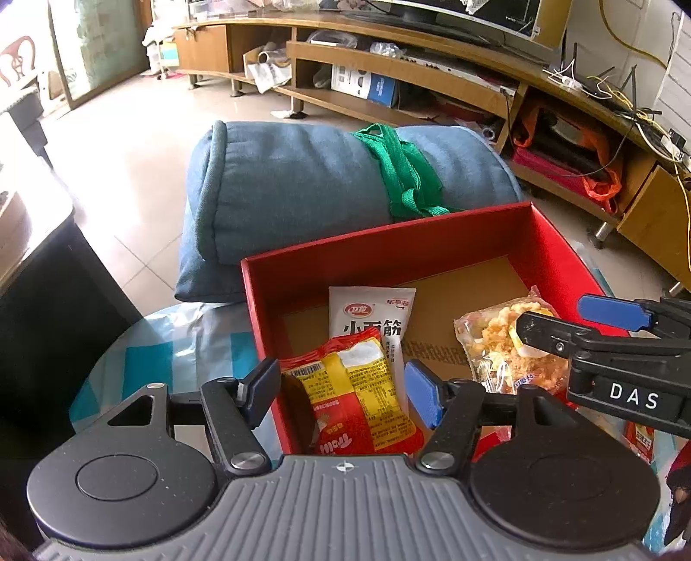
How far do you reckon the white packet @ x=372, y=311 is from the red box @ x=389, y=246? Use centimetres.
roughly 5.5 cm

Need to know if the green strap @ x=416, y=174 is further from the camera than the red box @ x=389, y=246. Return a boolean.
true

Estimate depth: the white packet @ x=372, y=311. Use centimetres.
Estimated at 25.3 cm.

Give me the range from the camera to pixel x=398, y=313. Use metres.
It's about 0.247 m away.

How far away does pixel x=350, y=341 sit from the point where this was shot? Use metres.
I'd estimate 0.226 m.

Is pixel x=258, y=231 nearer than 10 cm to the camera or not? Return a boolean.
false

